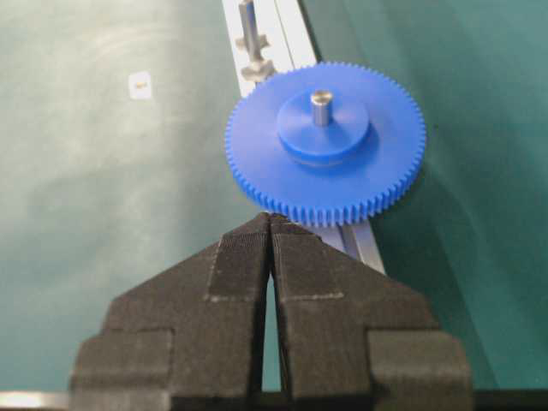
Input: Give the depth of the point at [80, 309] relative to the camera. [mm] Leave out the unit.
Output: 340
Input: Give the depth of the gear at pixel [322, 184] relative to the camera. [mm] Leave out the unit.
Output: 304
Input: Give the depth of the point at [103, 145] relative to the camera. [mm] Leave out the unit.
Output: 412
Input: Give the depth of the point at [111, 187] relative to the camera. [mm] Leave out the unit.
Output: 390
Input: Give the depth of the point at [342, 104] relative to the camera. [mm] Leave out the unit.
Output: 321
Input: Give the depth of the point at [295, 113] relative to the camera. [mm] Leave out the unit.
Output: 323
